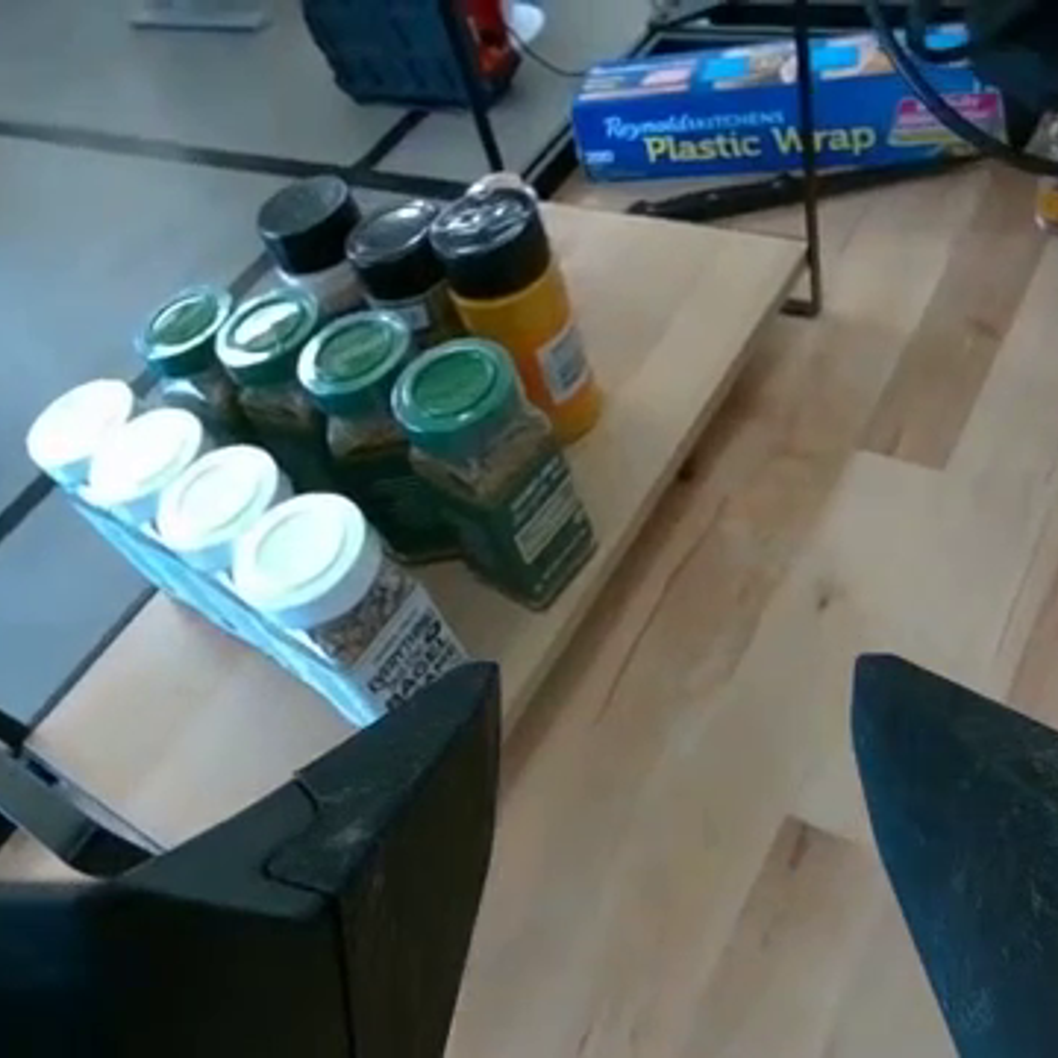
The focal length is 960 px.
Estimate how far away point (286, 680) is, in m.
0.400
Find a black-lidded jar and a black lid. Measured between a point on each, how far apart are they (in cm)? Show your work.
Black-lidded jar: pixel (386, 248), depth ≈ 39.3 cm
Black lid: pixel (310, 216), depth ≈ 41.1 cm
Difference across the image ≈ 4.2 cm
Depth difference = 41.1 - 39.3 = 1.8 cm
Total distance = sqrt(difference across the image^2 + depth difference^2) = sqrt(4.2^2 + 1.8^2) = 4.6 cm
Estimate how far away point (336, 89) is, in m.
2.766
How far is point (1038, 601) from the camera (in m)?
0.388
